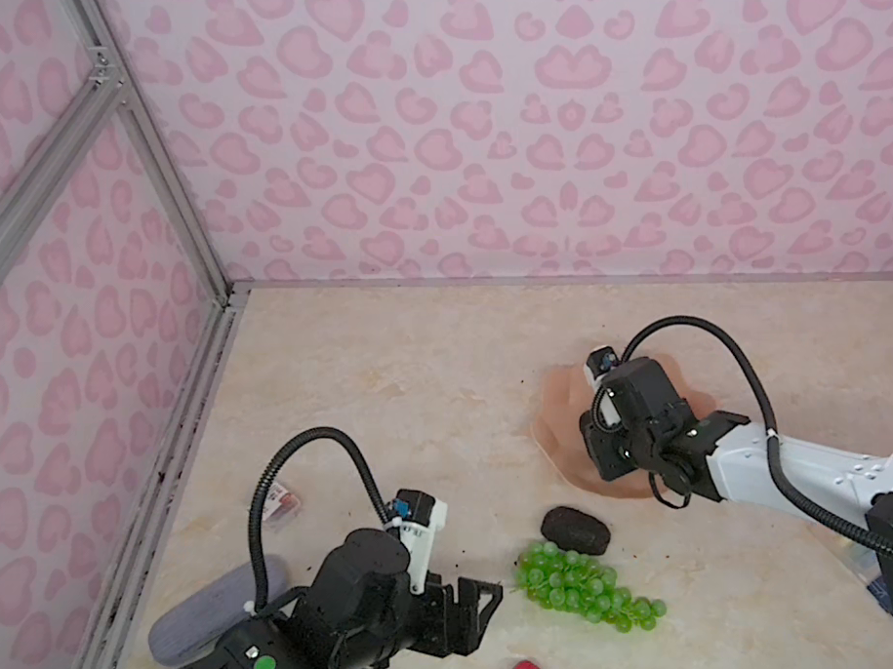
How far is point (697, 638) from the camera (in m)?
0.862
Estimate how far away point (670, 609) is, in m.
0.881
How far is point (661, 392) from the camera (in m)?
0.741
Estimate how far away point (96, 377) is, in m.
0.947
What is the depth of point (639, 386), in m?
0.728
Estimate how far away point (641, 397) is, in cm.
73.3
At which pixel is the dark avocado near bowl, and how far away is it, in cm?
(566, 527), 90.6 cm
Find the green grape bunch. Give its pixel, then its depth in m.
(568, 580), 0.856 m
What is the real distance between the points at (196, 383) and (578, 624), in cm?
70.9
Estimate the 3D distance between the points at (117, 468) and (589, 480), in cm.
64.4
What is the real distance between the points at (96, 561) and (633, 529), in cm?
69.7
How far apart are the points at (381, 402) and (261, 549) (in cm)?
51.5
